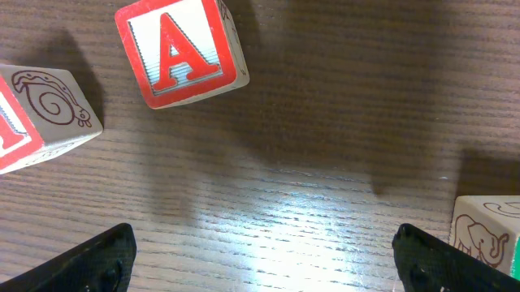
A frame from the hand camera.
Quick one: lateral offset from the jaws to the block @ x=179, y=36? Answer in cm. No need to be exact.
left 2 centimetres
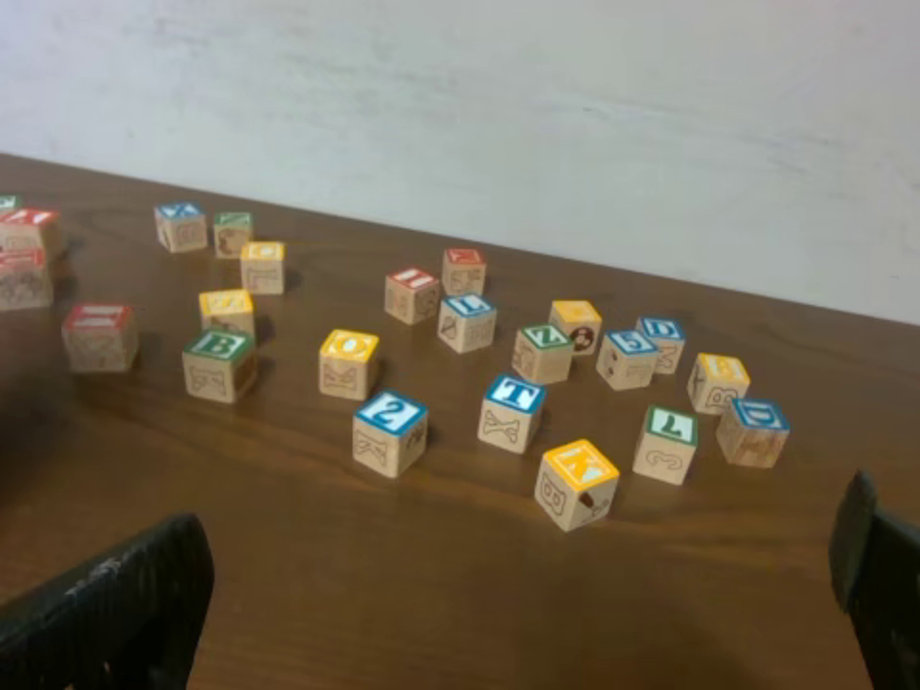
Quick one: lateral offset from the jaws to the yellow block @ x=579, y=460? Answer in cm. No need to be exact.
right 3 centimetres
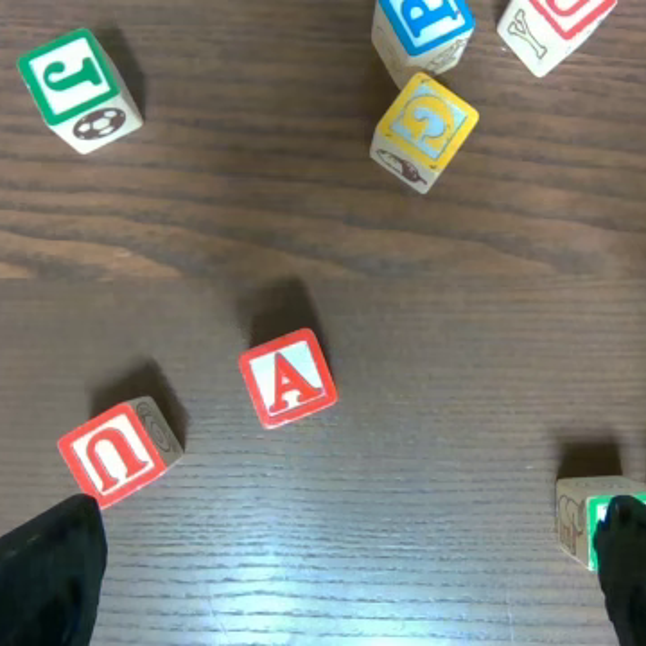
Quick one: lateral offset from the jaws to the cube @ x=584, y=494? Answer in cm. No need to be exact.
right 9 centimetres
